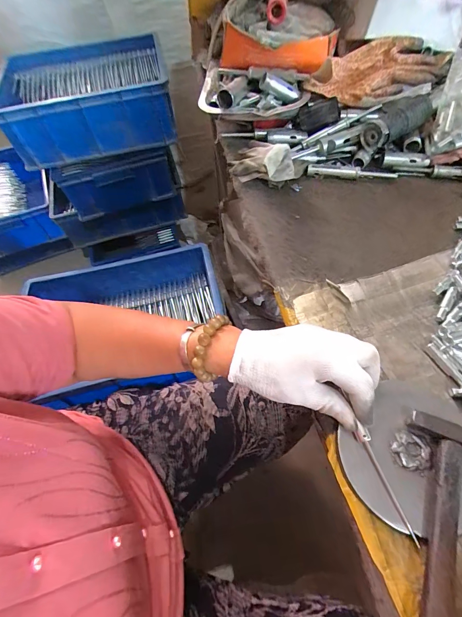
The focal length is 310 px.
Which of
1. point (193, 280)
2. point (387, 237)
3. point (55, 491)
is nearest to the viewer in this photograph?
point (55, 491)

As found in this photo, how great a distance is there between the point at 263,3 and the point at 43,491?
2.499 feet

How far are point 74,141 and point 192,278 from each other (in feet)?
1.45

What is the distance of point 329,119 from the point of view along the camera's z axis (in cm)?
51.3

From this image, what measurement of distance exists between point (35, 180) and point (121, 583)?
1.32 m

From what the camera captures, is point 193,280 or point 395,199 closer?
point 395,199

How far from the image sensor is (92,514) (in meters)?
0.27

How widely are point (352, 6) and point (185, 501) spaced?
824 mm

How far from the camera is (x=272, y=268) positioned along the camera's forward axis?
405 millimetres

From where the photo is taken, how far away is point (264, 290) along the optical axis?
87.6 cm

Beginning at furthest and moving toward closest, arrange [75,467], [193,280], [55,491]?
[193,280]
[75,467]
[55,491]

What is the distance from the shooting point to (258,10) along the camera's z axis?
55.0cm

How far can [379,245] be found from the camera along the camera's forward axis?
421 millimetres

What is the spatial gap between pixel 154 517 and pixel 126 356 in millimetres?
194

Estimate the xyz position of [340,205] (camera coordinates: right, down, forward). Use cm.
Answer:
(16.6, -15.5, 46.8)

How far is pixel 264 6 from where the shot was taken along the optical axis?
54.8 cm

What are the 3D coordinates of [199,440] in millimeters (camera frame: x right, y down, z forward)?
(-42, 178, 416)

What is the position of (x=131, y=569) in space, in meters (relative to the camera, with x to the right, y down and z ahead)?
(-0.089, 0.232, 0.275)

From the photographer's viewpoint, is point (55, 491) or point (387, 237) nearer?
point (55, 491)

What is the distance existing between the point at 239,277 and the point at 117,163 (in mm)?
463

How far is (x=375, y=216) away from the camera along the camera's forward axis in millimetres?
455

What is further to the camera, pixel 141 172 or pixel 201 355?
pixel 141 172

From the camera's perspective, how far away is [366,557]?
25.8 centimetres
